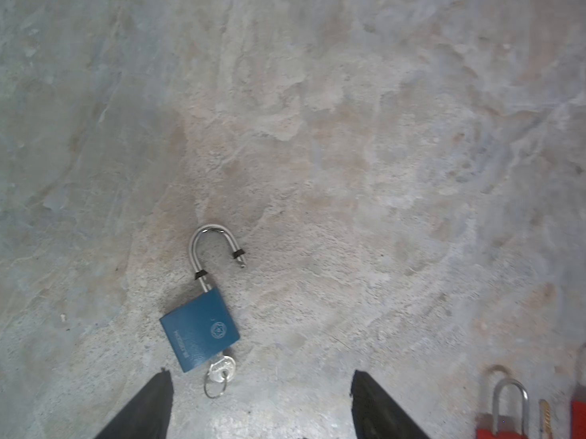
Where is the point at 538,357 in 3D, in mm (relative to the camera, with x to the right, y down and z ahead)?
(209, 112, 253)

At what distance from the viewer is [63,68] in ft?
0.629

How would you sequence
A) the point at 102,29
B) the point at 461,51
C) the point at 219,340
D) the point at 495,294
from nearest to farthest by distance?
the point at 219,340 → the point at 102,29 → the point at 495,294 → the point at 461,51

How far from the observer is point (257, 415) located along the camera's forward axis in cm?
19.0

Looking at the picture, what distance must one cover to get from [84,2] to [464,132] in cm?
34.0

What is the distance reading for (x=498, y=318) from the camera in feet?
0.819

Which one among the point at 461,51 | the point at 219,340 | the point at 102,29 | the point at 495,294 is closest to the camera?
the point at 219,340

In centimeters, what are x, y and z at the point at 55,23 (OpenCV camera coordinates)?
(-18.7, -14.5, 19.5)

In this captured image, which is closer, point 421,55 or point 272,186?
point 272,186

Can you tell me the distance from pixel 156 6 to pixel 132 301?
0.738ft

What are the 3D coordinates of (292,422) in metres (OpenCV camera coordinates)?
(-0.001, 0.143, 0.195)

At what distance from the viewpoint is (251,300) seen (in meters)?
0.200

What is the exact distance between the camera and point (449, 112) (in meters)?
0.268

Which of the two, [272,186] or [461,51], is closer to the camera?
[272,186]

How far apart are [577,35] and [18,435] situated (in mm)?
582

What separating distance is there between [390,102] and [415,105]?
2.4 cm

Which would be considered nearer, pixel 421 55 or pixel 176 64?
pixel 176 64

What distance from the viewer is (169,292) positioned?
0.187m

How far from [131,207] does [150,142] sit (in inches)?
1.97

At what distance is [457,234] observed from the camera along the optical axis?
252mm

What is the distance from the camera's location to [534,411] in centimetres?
24.4

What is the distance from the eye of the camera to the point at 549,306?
10.35 inches

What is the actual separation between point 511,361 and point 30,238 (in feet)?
1.288
